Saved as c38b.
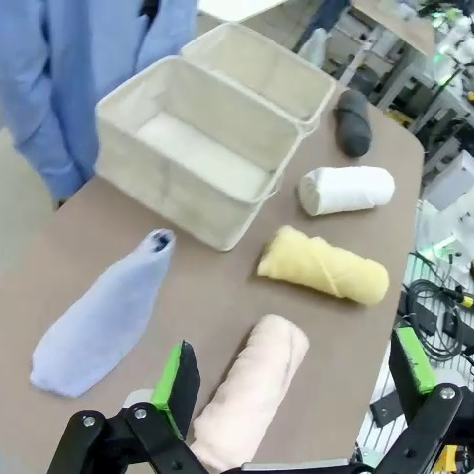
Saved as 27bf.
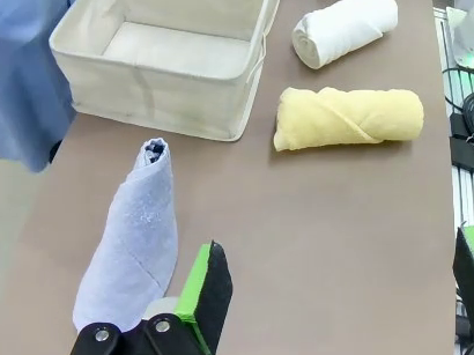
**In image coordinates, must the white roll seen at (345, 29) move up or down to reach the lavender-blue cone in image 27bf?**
Down.

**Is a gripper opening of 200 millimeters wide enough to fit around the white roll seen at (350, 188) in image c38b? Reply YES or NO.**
YES.

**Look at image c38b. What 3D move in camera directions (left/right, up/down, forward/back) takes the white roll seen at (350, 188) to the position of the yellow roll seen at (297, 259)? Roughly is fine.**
Left by 117 millimeters, then down by 129 millimeters, then back by 122 millimeters.

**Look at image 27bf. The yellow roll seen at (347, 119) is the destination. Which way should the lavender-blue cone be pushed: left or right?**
Right.

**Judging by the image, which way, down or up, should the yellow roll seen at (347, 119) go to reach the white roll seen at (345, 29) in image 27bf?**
Up.

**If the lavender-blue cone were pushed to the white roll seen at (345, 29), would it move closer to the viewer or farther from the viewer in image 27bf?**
Farther.

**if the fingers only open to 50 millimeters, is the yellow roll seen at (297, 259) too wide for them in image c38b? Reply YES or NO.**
YES.

